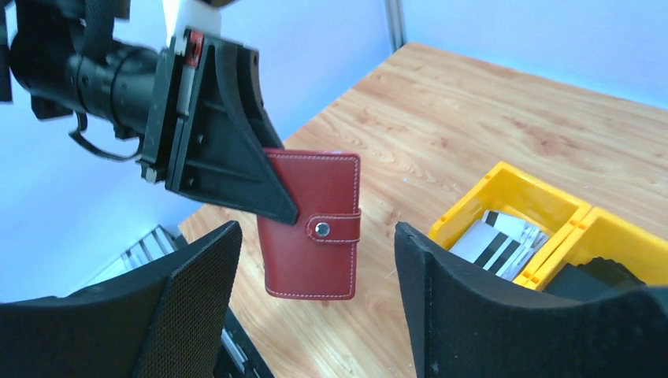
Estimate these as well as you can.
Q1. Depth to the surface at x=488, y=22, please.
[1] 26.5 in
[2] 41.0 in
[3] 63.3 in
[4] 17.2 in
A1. [1]

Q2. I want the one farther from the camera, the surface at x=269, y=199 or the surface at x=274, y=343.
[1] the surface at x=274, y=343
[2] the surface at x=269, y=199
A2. [1]

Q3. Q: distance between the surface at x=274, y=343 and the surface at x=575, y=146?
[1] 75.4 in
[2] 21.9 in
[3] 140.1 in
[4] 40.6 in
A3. [2]

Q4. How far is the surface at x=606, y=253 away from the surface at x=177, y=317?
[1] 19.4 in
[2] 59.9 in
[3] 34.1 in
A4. [1]

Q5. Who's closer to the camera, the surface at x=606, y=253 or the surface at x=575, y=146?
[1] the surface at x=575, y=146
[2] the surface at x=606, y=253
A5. [2]

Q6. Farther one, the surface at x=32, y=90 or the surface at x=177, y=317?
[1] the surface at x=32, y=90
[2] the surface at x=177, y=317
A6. [1]

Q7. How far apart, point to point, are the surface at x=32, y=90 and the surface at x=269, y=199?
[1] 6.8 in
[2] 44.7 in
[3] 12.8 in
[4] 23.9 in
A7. [1]

